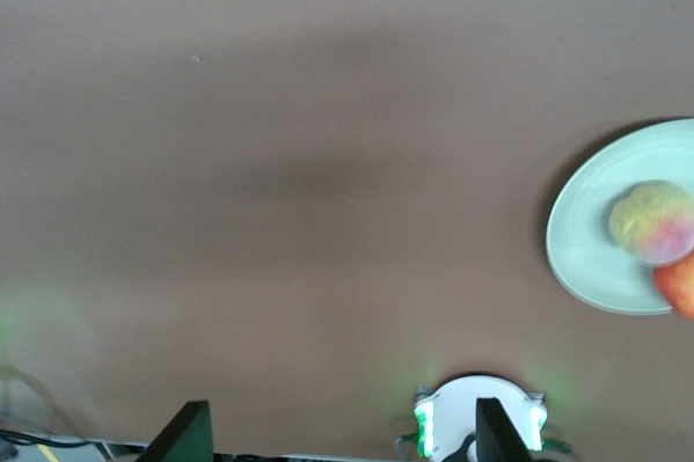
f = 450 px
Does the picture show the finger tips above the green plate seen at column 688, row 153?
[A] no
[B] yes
A
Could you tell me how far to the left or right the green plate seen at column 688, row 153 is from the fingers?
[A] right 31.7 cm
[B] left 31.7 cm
A
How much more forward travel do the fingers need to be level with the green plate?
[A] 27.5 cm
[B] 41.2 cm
A
